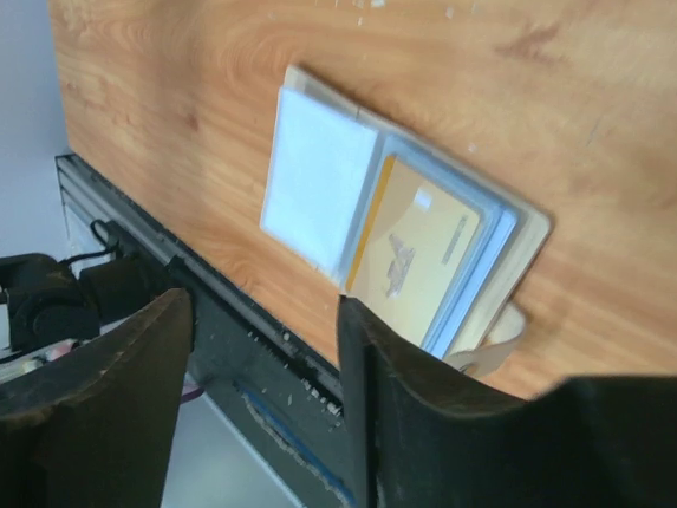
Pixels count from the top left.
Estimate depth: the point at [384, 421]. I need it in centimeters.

8.0 centimeters

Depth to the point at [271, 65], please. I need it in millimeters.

291 millimeters

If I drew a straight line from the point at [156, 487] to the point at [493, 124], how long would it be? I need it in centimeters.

17.2 centimeters

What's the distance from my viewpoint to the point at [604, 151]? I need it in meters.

0.179 meters

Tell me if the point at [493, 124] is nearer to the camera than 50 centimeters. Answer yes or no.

yes

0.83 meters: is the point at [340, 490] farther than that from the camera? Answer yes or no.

no

